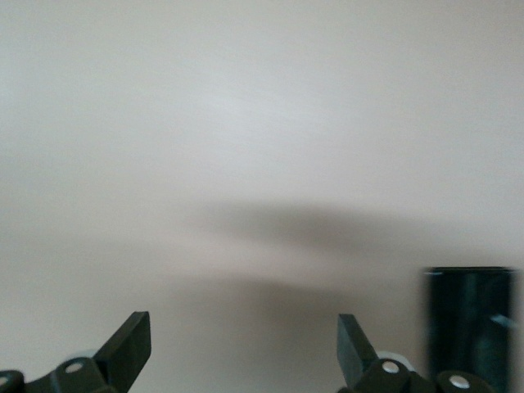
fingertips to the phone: 8.6 inches
